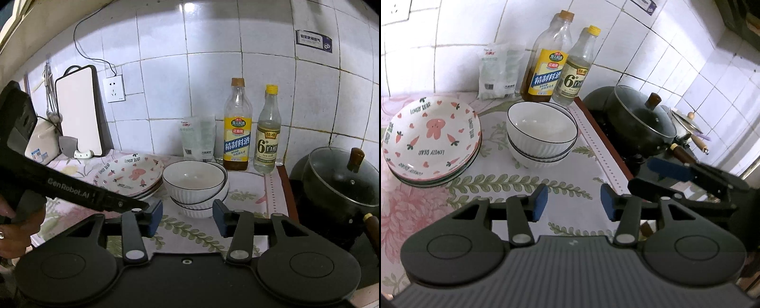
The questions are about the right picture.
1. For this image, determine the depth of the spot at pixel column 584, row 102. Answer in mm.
Around 649 mm
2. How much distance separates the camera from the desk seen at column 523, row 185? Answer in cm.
Around 30.3 cm
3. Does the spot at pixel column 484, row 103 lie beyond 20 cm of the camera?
Yes
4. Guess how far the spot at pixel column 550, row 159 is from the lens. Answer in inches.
Around 11.0 in
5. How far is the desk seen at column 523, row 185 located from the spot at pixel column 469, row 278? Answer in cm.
Around 27.5 cm
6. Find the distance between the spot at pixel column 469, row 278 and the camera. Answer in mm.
Around 36 mm
